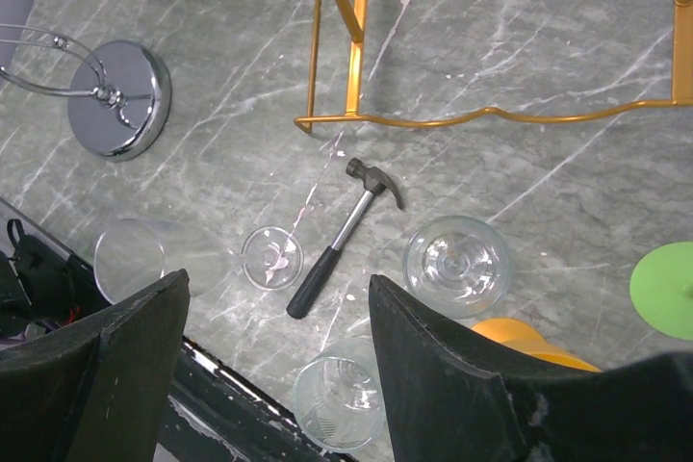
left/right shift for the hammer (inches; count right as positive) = +3.1
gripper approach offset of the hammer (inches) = 8.2
